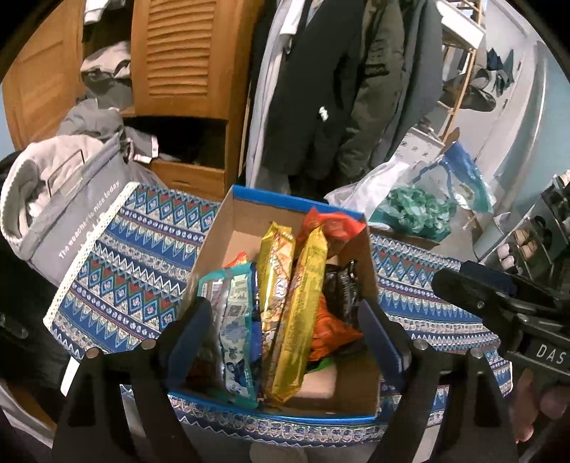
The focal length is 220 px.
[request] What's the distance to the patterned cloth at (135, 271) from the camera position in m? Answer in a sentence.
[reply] The patterned cloth at (135, 271) is at a depth of 0.335 m.
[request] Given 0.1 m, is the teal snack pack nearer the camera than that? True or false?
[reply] False
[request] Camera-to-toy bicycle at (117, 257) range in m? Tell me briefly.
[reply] There isn't a toy bicycle in this view.
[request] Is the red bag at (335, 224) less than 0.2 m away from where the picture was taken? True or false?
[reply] False
